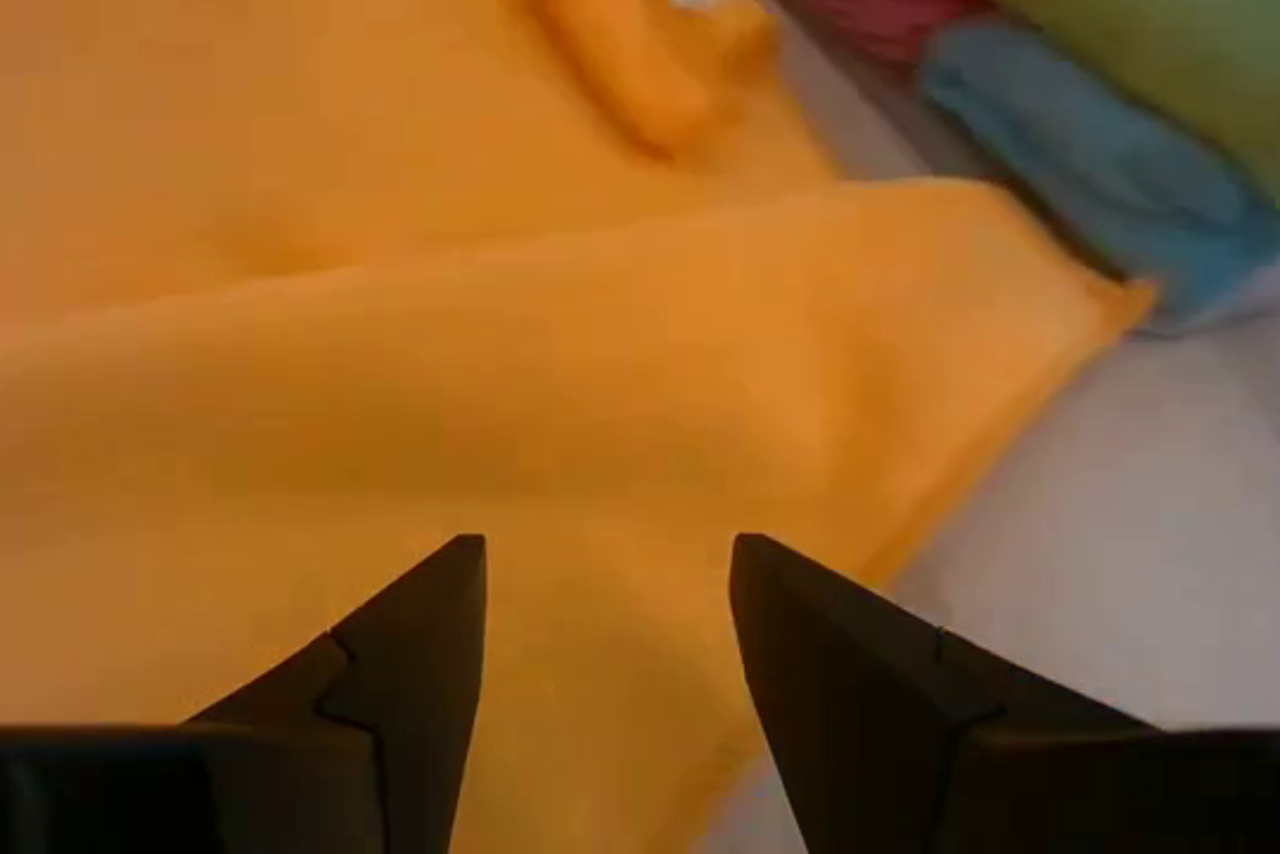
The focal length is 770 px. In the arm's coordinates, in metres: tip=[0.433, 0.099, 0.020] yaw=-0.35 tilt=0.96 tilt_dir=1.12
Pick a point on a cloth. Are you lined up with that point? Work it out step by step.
Cloth: at (1205, 58)
Spot straight below the gripper: (584, 637)
Gap right in the image ~ 0.128 m
Gap up in the image ~ 0.113 m
Image right, in the arm's axes = (cos(yaw), sin(yaw)) = (cos(-0.35), sin(-0.35)) = (0.939, -0.343)
Image up, in the arm's axes = (-sin(yaw), cos(yaw)) = (0.343, 0.939)
Move = gap right * image right + gap up * image up = 0.128 * (0.939, -0.343) + 0.113 * (0.343, 0.939) = (0.159, 0.062) m
Target = tip + move = (0.433, 0.099) + (0.159, 0.062) = (0.592, 0.161) m
Length of the move = sqrt(0.159**2 + 0.062**2) = 0.171 m
Lined up (within 0.02 m)? 0.171 >= 0.02, so no
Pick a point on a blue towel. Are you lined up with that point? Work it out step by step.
Blue towel: at (1148, 193)
Spot straight below the gripper: (584, 637)
Gap right in the image ~ 0.134 m
Gap up in the image ~ 0.104 m
Image right, in the arm's axes = (cos(yaw), sin(yaw)) = (cos(-0.35), sin(-0.35)) = (0.939, -0.343)
Image up, in the arm's axes = (-sin(yaw), cos(yaw)) = (0.343, 0.939)
Move = gap right * image right + gap up * image up = 0.134 * (0.939, -0.343) + 0.104 * (0.343, 0.939) = (0.161, 0.052) m
Target = tip + move = (0.433, 0.099) + (0.161, 0.052) = (0.594, 0.151) m
Length of the move = sqrt(0.161**2 + 0.052**2) = 0.169 m
Lined up (within 0.02 m)? 0.169 >= 0.02, so no
